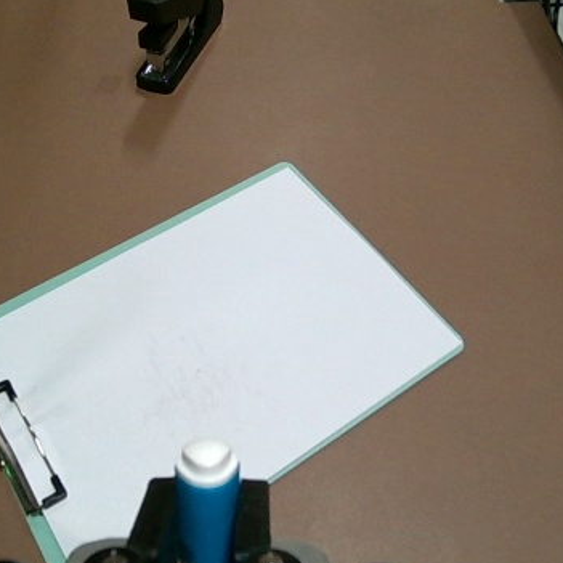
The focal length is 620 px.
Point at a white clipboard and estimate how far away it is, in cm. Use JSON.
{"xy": [251, 324], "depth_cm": 45.1}
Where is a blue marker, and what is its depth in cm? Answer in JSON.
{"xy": [207, 467], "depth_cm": 13.8}
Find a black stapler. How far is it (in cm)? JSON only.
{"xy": [178, 10], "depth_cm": 56.0}
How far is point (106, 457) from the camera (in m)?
0.398
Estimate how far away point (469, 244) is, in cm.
49.2
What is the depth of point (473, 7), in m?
0.665
